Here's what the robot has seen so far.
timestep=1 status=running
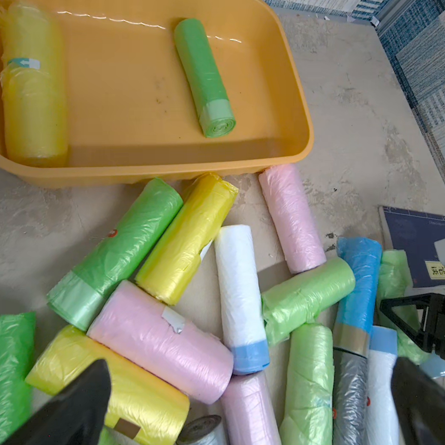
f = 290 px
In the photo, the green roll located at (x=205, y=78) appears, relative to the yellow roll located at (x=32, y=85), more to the right.
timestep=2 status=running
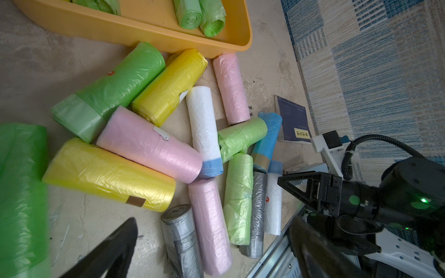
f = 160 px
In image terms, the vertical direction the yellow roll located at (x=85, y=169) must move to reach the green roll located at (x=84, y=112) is up.
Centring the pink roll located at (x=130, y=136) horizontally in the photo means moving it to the right.
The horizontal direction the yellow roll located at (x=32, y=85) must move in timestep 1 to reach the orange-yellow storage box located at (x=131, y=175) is right.
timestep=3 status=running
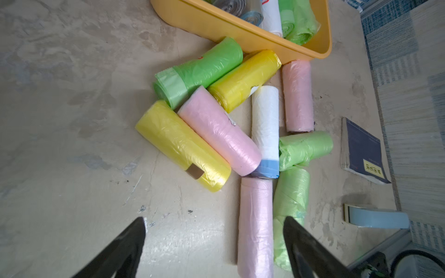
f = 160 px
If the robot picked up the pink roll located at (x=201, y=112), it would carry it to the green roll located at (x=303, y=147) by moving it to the right in the frame.
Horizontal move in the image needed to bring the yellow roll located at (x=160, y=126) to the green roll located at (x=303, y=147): right.
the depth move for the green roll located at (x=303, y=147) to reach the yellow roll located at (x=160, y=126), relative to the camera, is closer
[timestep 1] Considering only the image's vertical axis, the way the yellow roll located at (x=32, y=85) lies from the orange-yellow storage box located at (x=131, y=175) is up.
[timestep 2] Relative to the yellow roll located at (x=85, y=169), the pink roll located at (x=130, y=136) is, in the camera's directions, 1.3 inches to the right, 1.2 inches up and 0.9 inches forward.
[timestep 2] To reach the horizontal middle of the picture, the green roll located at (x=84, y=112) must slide right.
